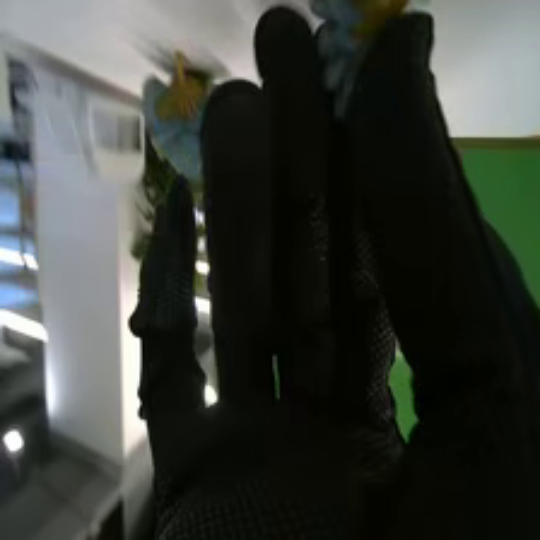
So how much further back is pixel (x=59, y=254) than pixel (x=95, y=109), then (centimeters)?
around 39cm
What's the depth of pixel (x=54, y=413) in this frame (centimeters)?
around 289cm
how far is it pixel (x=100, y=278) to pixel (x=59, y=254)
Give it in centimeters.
around 50cm
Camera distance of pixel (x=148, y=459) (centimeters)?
around 293cm
